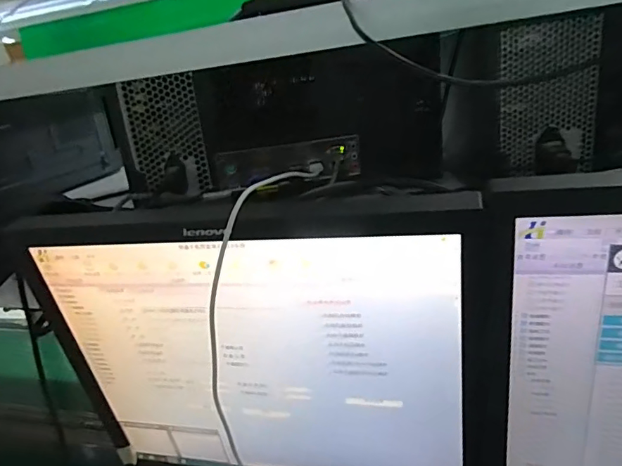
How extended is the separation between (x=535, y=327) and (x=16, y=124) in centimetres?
75.3

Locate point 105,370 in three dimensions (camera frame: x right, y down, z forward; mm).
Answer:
(-197, 131, 450)

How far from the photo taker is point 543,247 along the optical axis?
30.1 centimetres

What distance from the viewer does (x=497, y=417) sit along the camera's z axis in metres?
0.367

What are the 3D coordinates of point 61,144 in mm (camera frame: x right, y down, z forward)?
(-420, -148, 803)

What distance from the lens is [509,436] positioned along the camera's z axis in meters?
0.370

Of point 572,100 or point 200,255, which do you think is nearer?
point 200,255

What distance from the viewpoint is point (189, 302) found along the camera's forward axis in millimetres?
385

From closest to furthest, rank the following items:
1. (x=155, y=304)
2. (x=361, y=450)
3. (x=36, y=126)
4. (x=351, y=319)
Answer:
1. (x=351, y=319)
2. (x=155, y=304)
3. (x=361, y=450)
4. (x=36, y=126)

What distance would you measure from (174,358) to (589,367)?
1.068 ft

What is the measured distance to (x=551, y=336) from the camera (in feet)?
1.070

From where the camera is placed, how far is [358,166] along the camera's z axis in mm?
547

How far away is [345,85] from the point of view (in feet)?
1.707

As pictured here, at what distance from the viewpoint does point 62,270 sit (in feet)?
1.304

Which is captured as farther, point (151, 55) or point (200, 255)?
point (200, 255)

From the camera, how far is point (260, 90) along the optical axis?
19.99 inches

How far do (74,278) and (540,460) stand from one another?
0.402 meters

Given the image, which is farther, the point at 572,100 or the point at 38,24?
the point at 38,24

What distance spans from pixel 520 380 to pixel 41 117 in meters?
0.785

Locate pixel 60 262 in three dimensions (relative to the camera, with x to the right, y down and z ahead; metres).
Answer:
(-0.209, 0.025, 0.393)

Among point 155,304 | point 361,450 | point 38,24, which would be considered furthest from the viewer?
point 38,24

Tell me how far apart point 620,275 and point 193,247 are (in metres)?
0.284

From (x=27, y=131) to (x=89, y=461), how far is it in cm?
57.1
